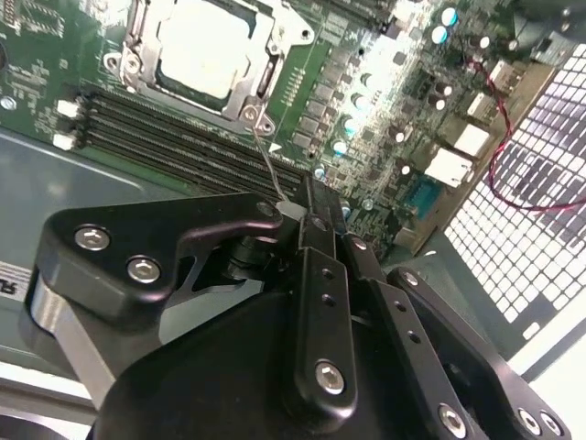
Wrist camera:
sensor-to-green board at 403,102 distance (centimetres):
21.7
depth margin point 386,141 over point 524,102 (centimetres):
4.1
farther object (point 29,148 | point 524,202):
point 29,148
distance from camera to point 288,310 (centimetres):
8.4
point 51,188 distance from viewpoint (centimetres):
19.8
point 539,115 z distance from camera (centimetres):
17.6
true distance point 524,202 to the green board at 403,102 (centimetres):
9.0
Euclidean distance point 51,188 to point 288,310 (centimetres):
17.8
